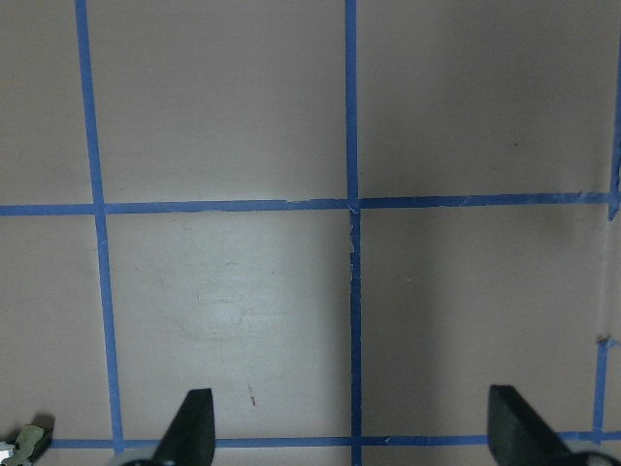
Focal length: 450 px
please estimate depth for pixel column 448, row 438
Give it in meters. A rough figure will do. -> 0.45 meters
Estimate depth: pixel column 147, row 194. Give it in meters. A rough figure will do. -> 0.42 meters
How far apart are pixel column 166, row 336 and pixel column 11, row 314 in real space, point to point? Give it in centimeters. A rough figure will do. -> 15 centimeters
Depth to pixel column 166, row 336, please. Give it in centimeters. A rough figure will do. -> 44 centimeters
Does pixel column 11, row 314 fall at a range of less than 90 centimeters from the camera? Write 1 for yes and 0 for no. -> 1
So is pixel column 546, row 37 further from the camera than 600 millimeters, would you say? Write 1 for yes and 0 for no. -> 0
